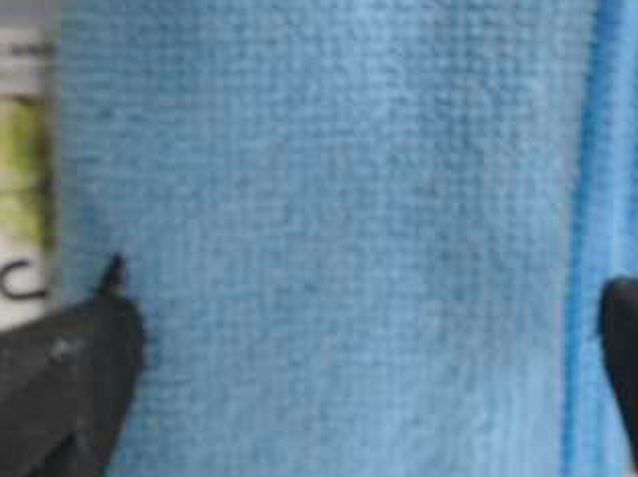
Question: At what distance from the camera does point (317, 120) appear?
Answer: 143 mm.

Question: distance from camera to point (387, 376)?
Answer: 149 mm.

Question: How far would I have to move to get from point (387, 376) to point (317, 120) in a straight line?
Answer: 31 mm.

Question: Looking at this photo, what's the depth of point (192, 339)?
Answer: 153 mm.

